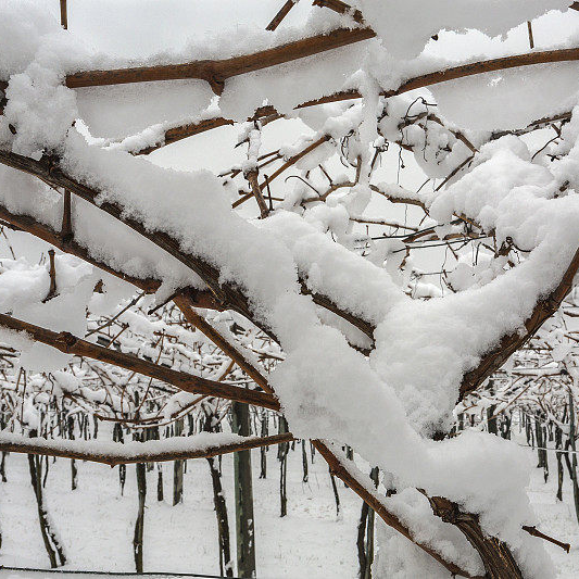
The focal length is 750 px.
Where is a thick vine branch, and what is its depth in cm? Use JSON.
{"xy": [225, 65], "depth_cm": 87.0}
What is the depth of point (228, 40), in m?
0.892
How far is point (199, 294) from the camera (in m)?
1.017
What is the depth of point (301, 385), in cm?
88.0
